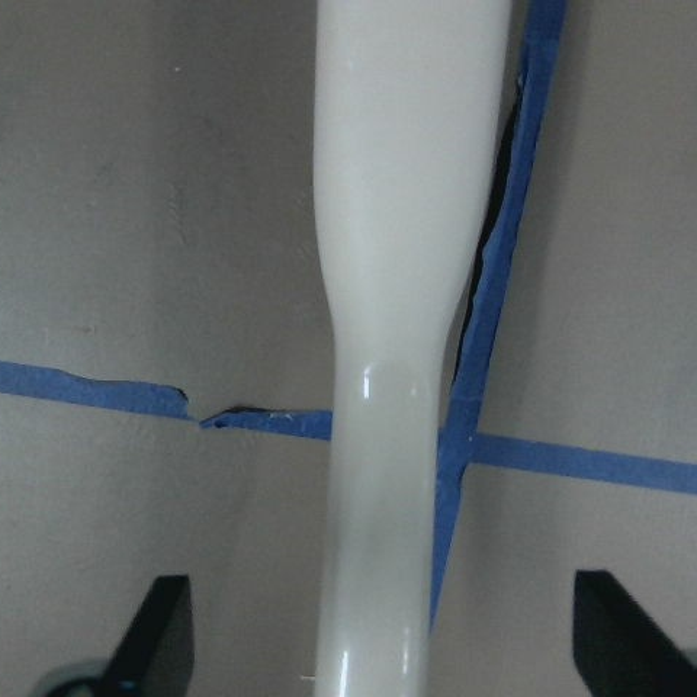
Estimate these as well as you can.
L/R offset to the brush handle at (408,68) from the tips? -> Best guess: 0.3 cm to the right.
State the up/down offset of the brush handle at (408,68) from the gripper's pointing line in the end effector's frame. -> You need 11.6 cm up.
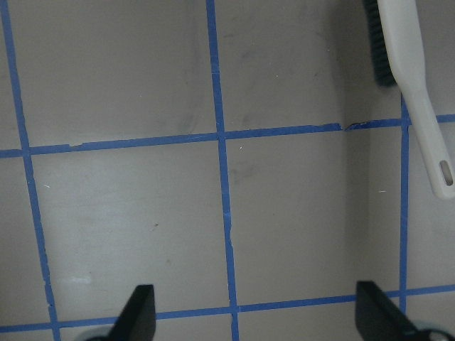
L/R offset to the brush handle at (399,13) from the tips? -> Best guess: 16.9 cm to the right.
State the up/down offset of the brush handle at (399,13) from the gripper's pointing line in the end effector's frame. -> You need 20.8 cm up.
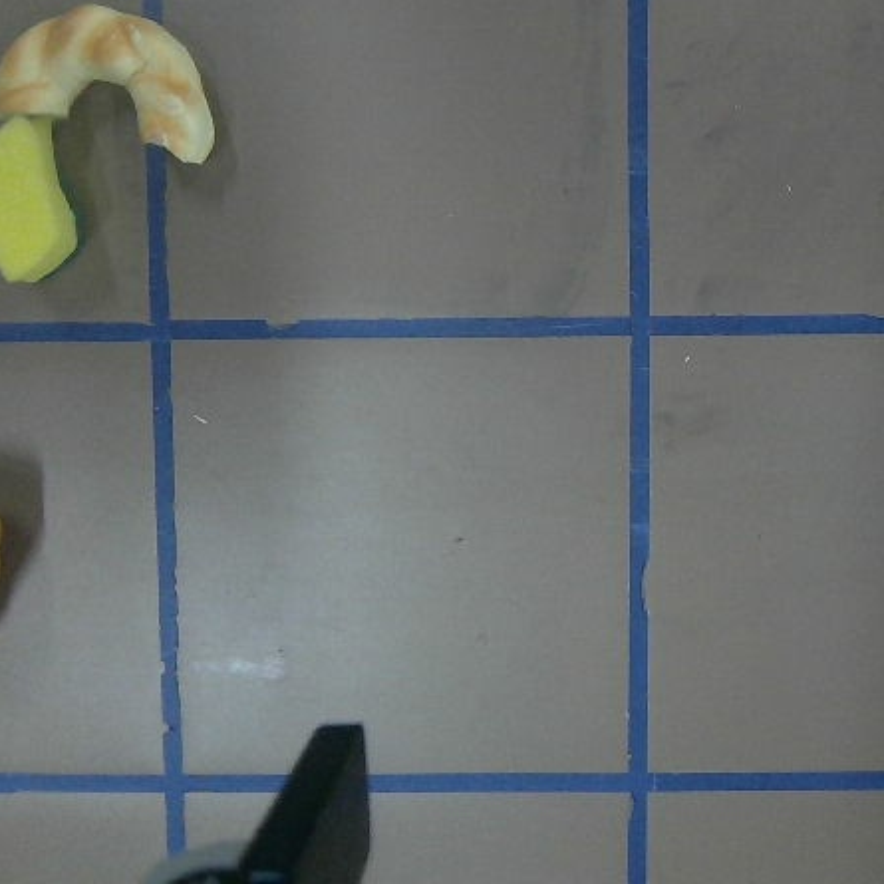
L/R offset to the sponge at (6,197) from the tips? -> Best guess: 28.7 cm to the left.
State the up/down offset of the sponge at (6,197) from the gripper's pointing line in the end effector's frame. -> You need 13.3 cm up.
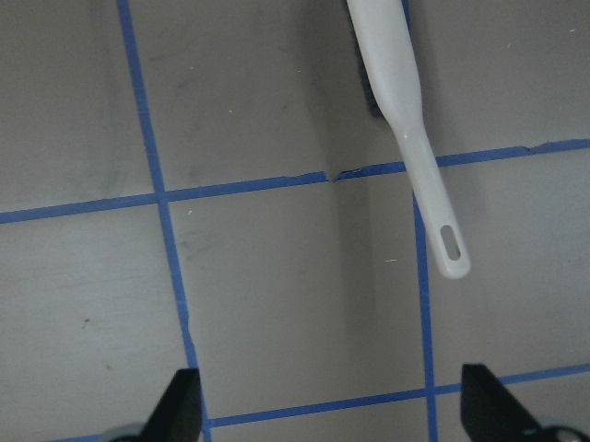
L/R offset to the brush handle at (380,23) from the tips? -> Best guess: 5.0 cm to the right.
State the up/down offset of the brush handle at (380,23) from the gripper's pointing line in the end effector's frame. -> You need 19.2 cm up.
